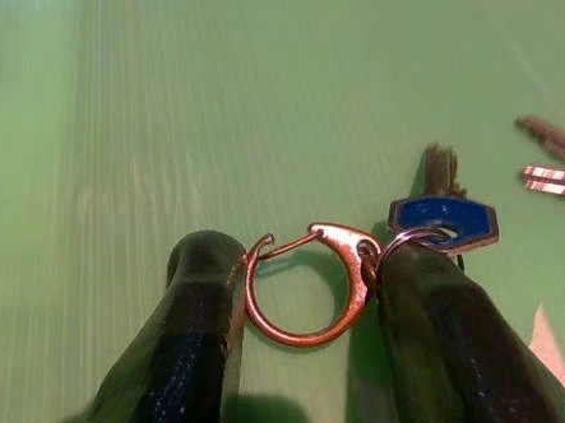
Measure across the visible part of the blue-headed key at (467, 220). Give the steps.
Actual size ≈ 1.9 cm
Opposite edges: (422, 191), (497, 239)
Size in the image = √((497 − 422)² + (239 − 191)²) = 89 px
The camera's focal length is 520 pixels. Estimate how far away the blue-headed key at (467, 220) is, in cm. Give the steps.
Distance = focal length × actual size ÷ size in the image = 520 × 1.9 ÷ 89 = 11.1 cm
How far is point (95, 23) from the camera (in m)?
0.175
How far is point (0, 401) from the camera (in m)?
0.105
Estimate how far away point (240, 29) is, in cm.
18.0
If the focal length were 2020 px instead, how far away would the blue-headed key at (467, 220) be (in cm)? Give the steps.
Distance = focal length × actual size ÷ size in the image = 2020 × 1.9 ÷ 89 = 43.1 cm
